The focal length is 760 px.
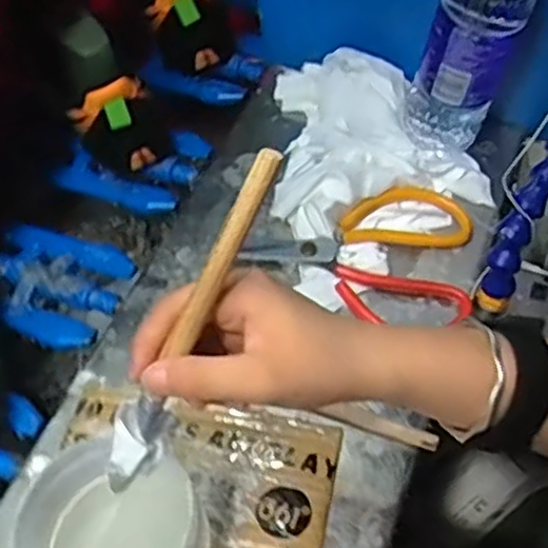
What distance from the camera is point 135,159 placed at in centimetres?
67.2

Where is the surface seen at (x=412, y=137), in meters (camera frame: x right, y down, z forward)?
(0.118, -0.116, 0.644)

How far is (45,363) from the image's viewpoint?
0.70m

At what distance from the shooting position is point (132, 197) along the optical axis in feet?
2.29

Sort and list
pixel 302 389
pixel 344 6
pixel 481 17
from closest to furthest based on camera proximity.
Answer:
1. pixel 302 389
2. pixel 481 17
3. pixel 344 6

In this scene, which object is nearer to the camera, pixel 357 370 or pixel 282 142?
pixel 357 370

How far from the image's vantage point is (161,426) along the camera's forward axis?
15.08 inches

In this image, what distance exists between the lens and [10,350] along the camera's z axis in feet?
2.29

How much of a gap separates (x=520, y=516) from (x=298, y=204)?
750 millimetres

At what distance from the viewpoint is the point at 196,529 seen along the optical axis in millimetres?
416

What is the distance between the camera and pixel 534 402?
0.38 meters

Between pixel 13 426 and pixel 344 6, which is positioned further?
pixel 344 6

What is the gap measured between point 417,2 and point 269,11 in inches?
5.26

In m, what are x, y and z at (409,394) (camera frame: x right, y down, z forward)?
(0.064, 0.057, 0.353)

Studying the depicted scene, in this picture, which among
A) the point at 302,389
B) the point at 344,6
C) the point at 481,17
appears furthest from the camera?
the point at 344,6

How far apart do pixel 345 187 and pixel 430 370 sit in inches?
10.02

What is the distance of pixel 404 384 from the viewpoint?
350 mm

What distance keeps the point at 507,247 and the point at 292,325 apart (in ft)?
0.79

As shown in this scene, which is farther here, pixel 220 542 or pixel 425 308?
pixel 425 308

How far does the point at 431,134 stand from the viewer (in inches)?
25.32

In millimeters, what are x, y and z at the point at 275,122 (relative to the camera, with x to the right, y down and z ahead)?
(2, -135, 690)

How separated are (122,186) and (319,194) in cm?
20.6

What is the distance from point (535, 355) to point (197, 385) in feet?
0.56
